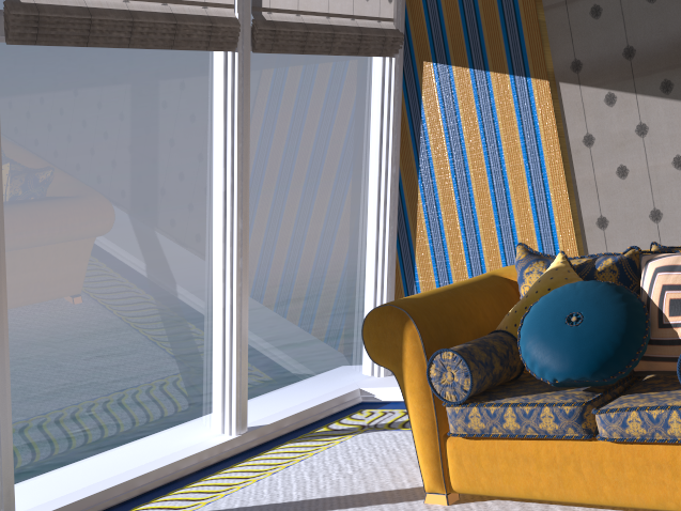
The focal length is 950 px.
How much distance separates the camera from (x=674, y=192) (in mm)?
5183

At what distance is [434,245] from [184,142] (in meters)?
23.5

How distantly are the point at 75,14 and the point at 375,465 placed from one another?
8.15 ft

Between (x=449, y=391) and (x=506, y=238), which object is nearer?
(x=449, y=391)

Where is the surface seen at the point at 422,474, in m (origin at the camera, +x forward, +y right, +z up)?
(3.83, 0.33, -0.88)

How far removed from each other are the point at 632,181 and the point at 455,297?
71.3 inches

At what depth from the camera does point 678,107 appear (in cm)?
511

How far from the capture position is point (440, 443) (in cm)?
376

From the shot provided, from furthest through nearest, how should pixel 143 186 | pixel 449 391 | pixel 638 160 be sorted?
pixel 143 186 > pixel 638 160 > pixel 449 391

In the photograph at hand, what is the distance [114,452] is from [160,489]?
6.18 m

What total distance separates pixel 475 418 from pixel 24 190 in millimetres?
24490

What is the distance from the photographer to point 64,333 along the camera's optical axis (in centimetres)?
2671

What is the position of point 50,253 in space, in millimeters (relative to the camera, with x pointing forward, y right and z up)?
(26485, -8179, 45)

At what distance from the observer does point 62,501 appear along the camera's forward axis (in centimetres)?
449

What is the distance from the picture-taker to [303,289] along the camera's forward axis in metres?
30.8

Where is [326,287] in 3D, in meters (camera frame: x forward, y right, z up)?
(31.23, -0.46, -1.04)

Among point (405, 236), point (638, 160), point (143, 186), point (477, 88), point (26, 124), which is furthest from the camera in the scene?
point (143, 186)

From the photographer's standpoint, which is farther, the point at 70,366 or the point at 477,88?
the point at 70,366

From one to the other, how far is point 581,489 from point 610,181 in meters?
2.45

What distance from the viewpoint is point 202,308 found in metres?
29.0

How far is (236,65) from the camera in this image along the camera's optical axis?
4945 millimetres

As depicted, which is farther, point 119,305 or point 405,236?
point 119,305

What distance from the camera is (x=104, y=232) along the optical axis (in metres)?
27.4
